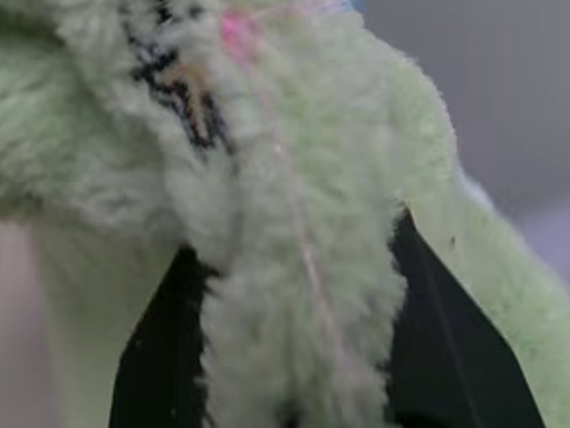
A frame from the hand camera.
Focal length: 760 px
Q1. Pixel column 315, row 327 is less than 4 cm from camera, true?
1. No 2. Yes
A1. 1.

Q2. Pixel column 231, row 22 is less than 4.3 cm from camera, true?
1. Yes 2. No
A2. 2.

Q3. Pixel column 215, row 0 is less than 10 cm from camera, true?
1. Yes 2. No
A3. 1.

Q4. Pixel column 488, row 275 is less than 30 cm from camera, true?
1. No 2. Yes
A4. 2.

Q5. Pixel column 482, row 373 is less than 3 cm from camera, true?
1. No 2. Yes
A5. 1.

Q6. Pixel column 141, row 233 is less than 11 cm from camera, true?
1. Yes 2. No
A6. 1.

